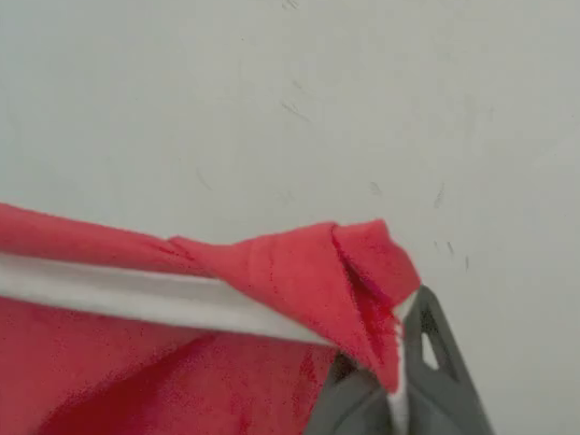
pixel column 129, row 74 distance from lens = 0.620 meters.
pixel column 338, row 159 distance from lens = 0.520 meters.
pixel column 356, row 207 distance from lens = 0.528 meters.
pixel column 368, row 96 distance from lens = 0.481 meters.
